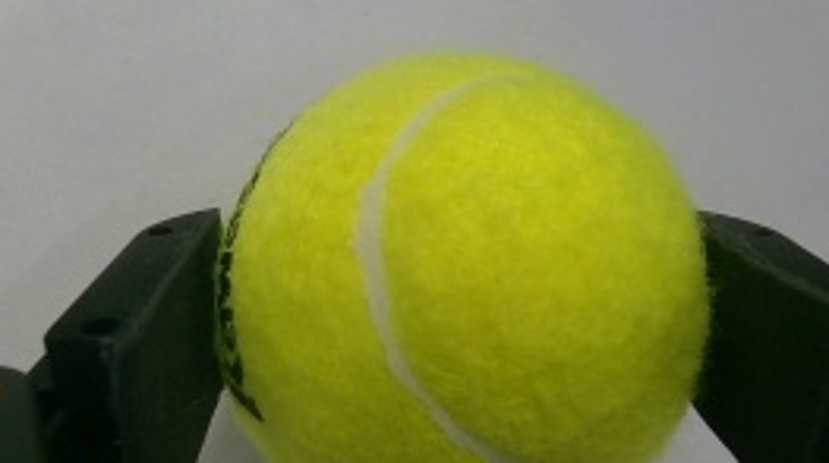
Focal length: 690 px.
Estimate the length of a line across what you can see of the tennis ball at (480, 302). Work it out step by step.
Physical size ≈ 6.6 cm
Edge pixels: (219, 302), (707, 302)
Apparent size = 707 − 219 = 488 px
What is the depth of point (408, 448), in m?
0.083
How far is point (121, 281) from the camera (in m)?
0.086
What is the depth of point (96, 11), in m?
0.157
